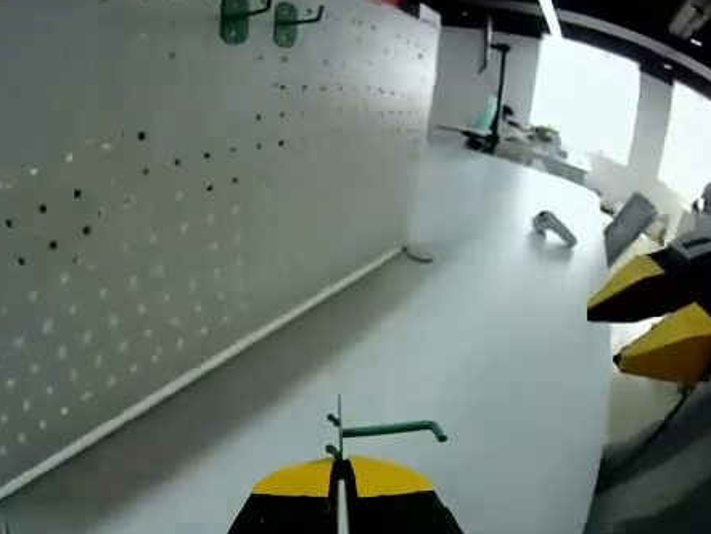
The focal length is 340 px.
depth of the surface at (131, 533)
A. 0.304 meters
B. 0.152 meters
B.
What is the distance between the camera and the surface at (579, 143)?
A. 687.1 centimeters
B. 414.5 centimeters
B.
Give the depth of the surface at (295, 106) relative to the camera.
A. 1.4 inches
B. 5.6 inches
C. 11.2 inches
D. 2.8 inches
C.
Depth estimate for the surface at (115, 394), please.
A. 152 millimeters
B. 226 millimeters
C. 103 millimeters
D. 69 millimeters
B.
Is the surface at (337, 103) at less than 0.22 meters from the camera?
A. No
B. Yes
A.
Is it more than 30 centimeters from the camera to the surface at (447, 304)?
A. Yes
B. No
A.
